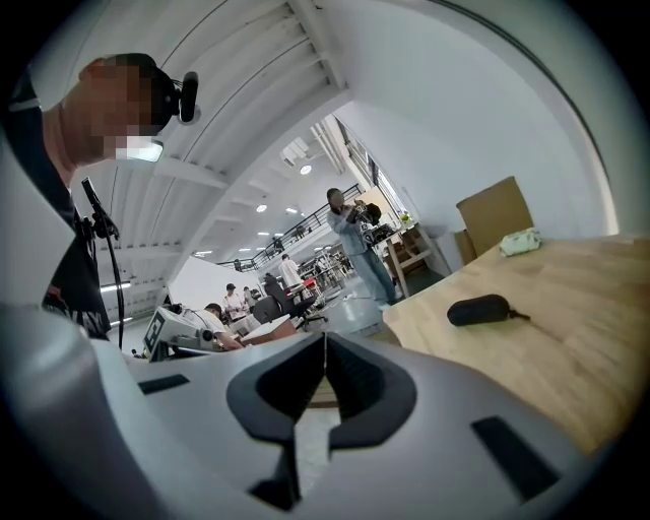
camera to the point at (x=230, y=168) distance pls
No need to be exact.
1.7 meters.
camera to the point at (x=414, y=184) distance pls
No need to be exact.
1.5 meters.
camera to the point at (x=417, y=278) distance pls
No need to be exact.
2.0 meters.
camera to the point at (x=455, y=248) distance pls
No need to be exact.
1.2 meters.
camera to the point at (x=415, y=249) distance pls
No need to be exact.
2.1 meters.
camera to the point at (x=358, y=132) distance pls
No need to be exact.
2.1 meters.
